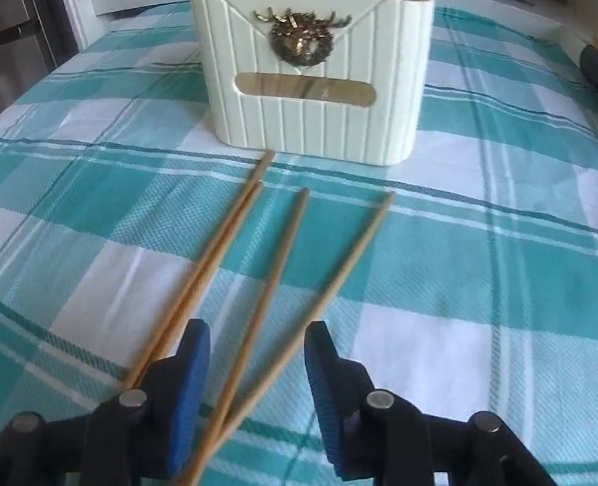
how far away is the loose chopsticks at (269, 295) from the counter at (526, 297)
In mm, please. 155 millimeters
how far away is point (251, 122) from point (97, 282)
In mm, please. 156 millimeters
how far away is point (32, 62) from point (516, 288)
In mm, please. 1161 millimeters
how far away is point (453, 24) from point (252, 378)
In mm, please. 619 millimeters
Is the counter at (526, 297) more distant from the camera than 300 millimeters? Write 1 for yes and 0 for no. 0
